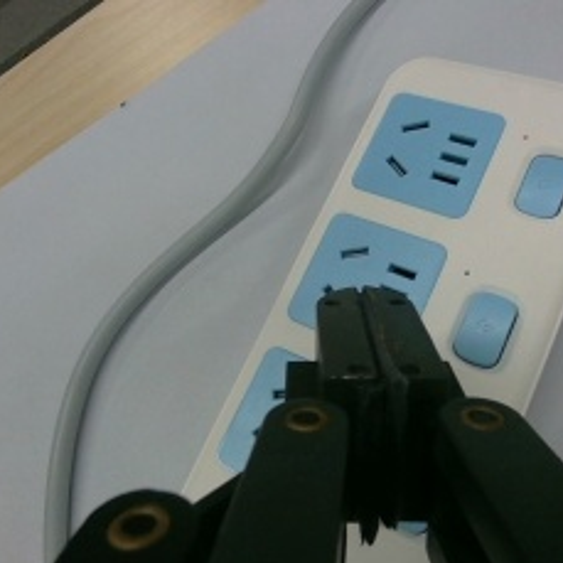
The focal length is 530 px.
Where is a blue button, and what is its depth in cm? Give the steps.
Pixel: (483, 328)
Edge pixels: (469, 363), (498, 295)
Apparent size = sqrt((498 - 469)**2 + (363 - 295)**2) = 74 px
Physical size ~ 1.8 cm
Distance from the camera = focal length * physical size / apparent size = 530 * 1.8 / 74 = 12.9 cm
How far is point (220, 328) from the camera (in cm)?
18.5
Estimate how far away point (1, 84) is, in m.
0.30
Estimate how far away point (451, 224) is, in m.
0.14
